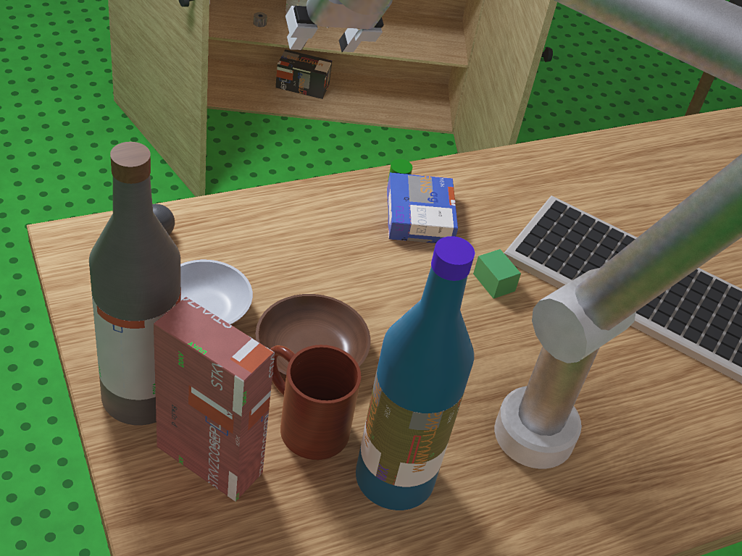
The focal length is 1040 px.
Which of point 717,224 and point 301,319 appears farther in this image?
point 301,319

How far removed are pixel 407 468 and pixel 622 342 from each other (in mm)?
352

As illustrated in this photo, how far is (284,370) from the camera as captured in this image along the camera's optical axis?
103.9 centimetres

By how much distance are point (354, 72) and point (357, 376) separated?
5.955ft

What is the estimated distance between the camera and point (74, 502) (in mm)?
1726

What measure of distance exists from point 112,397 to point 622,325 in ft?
1.533

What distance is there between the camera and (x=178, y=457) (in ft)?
3.143

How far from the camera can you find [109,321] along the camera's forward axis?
34.91 inches

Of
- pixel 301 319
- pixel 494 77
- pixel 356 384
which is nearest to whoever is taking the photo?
pixel 356 384

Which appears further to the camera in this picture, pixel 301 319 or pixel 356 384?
pixel 301 319

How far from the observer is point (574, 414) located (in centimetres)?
102.0

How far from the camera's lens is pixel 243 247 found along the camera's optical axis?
1169 millimetres

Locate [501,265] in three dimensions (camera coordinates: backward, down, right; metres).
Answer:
(-1.160, -0.014, 0.146)

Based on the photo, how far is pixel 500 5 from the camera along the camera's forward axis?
84.96 inches

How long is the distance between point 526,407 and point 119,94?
1.699 meters

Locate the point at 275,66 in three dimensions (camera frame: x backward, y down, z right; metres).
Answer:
(-2.641, -0.538, -0.242)

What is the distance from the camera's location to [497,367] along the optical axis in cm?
109.5
